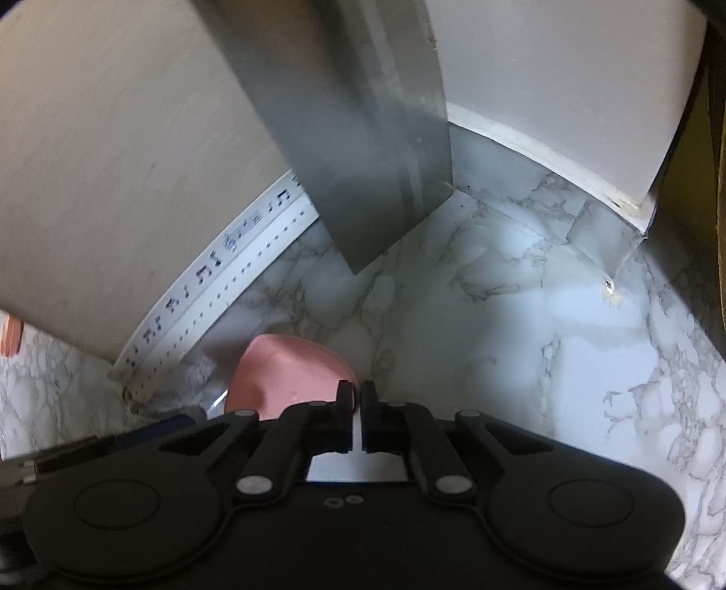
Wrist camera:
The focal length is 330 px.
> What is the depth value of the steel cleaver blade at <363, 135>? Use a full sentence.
The distance from the camera to the steel cleaver blade at <363, 135> is 148 millimeters.
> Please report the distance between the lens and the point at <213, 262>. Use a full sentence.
The photo places the point at <213, 262> at a depth of 159 millimeters.
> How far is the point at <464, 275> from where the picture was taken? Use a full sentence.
From the viewpoint of this photo, the point at <464, 275> is 195 millimeters away.
